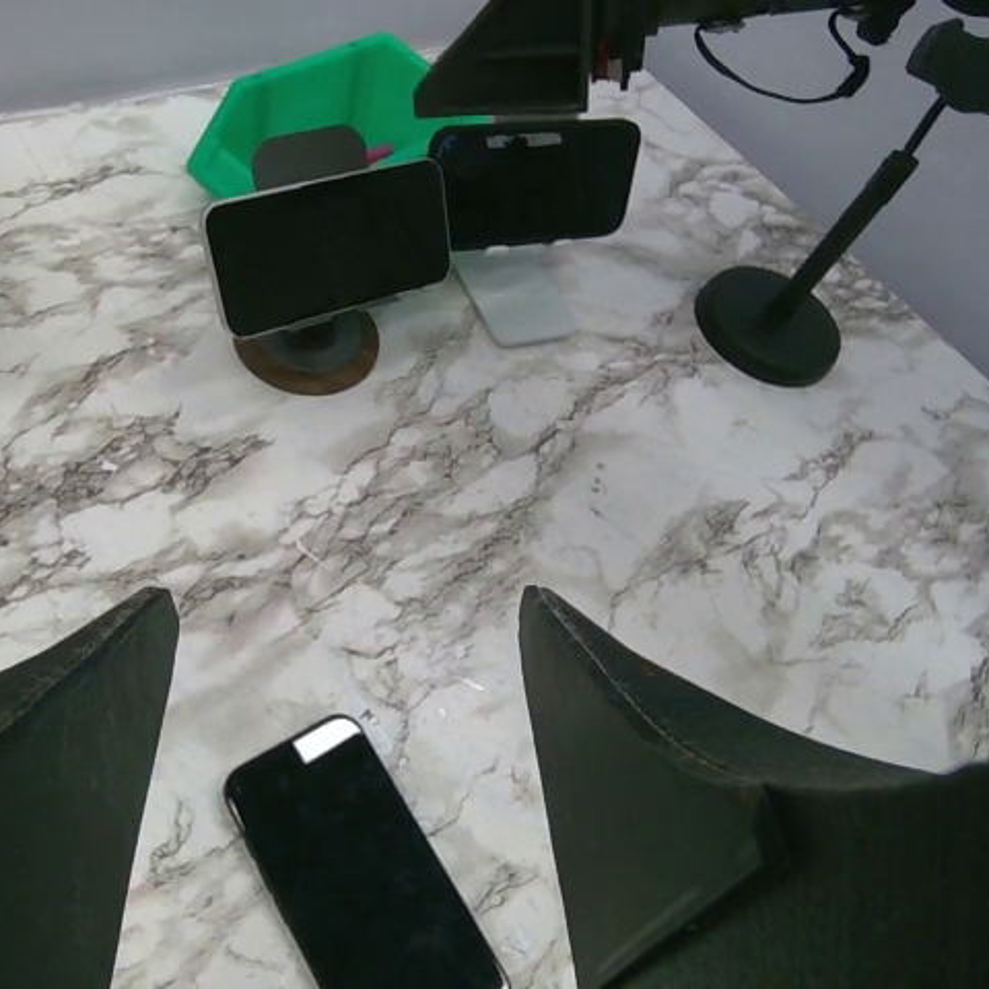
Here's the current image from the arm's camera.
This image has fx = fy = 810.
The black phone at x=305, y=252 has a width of 6.9 cm.
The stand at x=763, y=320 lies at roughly 59.9 cm from the camera.
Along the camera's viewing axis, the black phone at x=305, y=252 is 43.2 cm out.
